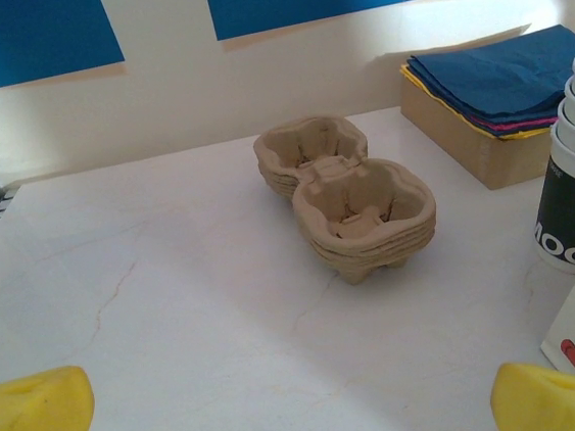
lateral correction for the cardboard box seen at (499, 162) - right
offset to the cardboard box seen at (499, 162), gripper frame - 21.1 cm to the right, then 3.4 cm down, then 32.2 cm forward
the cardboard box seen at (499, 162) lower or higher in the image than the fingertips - higher
